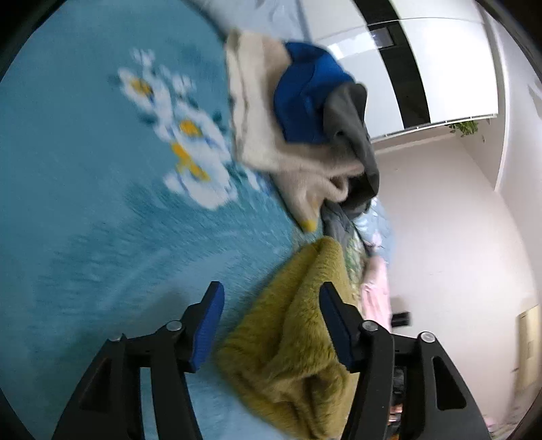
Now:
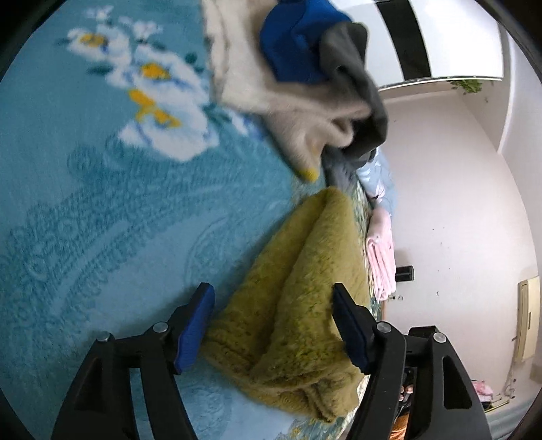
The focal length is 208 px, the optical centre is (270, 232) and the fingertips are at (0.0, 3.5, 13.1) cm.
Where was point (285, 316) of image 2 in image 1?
[291, 326]
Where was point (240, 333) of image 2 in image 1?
[251, 341]
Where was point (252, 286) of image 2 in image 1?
[260, 310]
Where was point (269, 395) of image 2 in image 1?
[270, 400]
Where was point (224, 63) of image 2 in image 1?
[243, 123]
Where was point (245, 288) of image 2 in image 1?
[254, 311]
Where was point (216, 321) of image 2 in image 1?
[232, 333]
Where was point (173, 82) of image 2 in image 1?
[204, 140]
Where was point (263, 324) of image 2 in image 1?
[269, 336]
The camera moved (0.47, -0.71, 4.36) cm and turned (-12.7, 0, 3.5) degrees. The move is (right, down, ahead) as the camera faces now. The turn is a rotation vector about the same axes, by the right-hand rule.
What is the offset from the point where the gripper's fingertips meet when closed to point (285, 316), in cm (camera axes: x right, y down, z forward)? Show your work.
Match in image 1: (291, 326)
Lens distortion: too large to triangulate
Depth ≈ 10.9 cm
Right of the camera ≈ 0.8 cm
Down from the camera ≈ 4.7 cm
From the fingertips = (right, down, depth) − fingertips = (0.8, 4.7, 10.9) − (0.0, 3.5, 13.1) = (0.8, 1.2, -2.2) cm
Between the fingers? yes
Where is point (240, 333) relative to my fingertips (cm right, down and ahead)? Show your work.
Match in image 1: (251, 341)
Lens distortion: too large to triangulate
Depth ≈ 11.3 cm
Right of the camera ≈ -1.8 cm
Down from the camera ≈ 6.1 cm
From the fingertips = (right, down, depth) − fingertips = (-1.8, 6.1, 11.3) − (0.0, 3.5, 13.1) = (-1.8, 2.6, -1.8) cm
Between the fingers? no
